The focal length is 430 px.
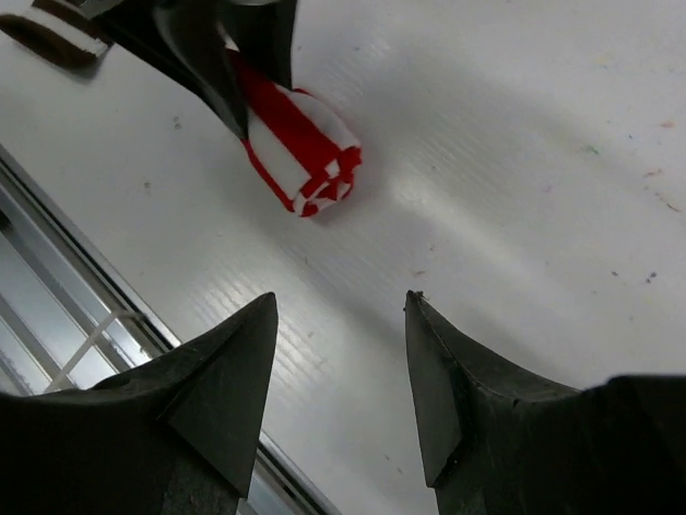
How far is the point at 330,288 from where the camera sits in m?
0.219

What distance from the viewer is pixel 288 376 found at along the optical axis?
214 mm

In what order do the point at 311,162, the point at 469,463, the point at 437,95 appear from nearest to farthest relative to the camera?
the point at 469,463 → the point at 311,162 → the point at 437,95

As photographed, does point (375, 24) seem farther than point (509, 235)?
Yes

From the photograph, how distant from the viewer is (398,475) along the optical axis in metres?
0.197

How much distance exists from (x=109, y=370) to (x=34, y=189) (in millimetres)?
122

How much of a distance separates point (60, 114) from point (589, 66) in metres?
0.308

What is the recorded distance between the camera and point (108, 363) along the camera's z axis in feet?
0.749

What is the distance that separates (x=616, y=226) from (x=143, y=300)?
9.64 inches

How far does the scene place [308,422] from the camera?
20.8cm

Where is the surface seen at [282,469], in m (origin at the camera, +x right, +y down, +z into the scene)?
(-0.029, 0.101, 0.206)

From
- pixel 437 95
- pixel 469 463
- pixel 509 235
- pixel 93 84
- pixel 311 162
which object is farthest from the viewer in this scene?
pixel 93 84

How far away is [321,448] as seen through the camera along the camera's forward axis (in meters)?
0.205

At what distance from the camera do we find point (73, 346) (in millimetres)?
233

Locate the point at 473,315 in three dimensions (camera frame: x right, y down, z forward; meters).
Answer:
(0.063, 0.028, 0.205)

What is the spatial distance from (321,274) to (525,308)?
0.101m

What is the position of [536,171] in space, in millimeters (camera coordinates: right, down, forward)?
(98, -44, 213)

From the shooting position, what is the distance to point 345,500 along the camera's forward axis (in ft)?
0.652

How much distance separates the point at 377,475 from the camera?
19.8 cm

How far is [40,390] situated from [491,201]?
0.839ft

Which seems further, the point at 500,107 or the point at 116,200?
the point at 116,200

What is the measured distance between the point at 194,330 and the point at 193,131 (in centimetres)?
11.4

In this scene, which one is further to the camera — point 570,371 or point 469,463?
point 570,371
